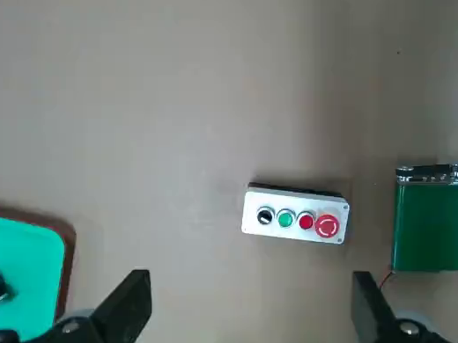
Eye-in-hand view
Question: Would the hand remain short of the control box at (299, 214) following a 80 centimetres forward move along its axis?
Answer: No

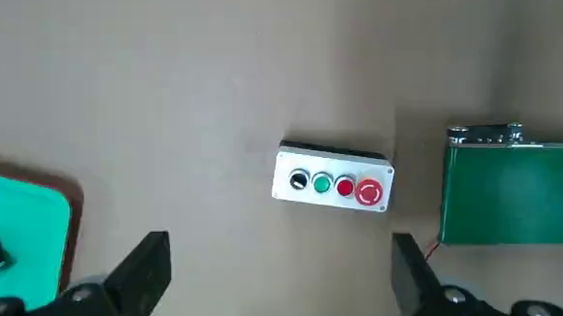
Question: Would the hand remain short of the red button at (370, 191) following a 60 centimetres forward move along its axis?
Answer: No

